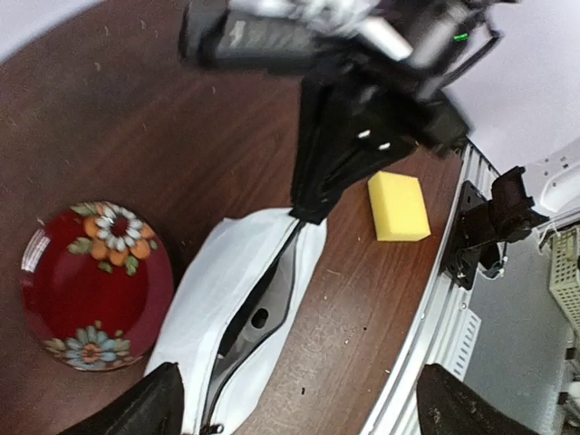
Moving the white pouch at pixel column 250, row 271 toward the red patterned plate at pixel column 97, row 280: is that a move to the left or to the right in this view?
left
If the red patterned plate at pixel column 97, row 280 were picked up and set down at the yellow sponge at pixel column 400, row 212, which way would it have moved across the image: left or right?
right
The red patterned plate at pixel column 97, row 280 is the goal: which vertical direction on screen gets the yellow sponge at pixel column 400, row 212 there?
down
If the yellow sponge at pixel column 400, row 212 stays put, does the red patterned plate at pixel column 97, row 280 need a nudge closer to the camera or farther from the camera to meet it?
farther
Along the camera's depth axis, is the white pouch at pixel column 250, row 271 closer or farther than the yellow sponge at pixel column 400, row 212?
closer
